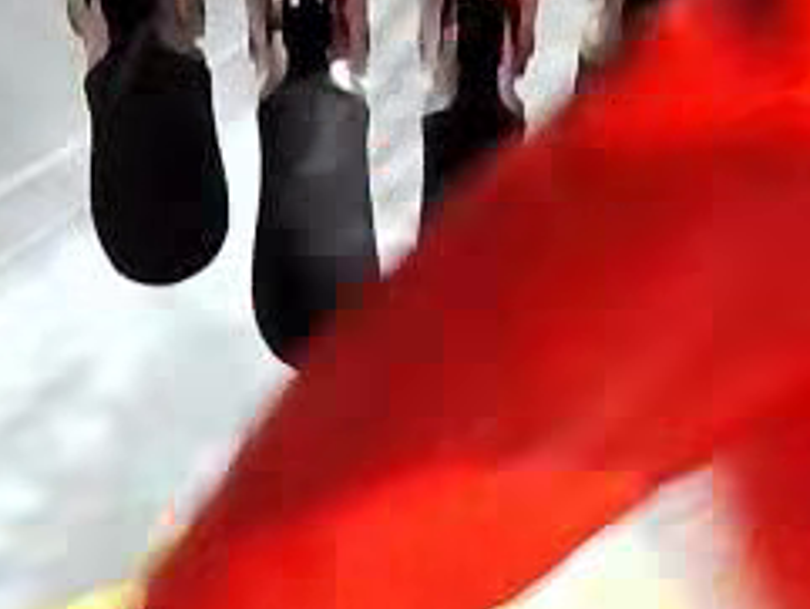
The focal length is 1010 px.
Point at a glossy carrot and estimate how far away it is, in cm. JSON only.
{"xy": [774, 180], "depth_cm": 12.3}
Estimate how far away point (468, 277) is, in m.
0.14
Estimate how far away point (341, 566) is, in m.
0.15
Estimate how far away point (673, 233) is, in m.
0.13
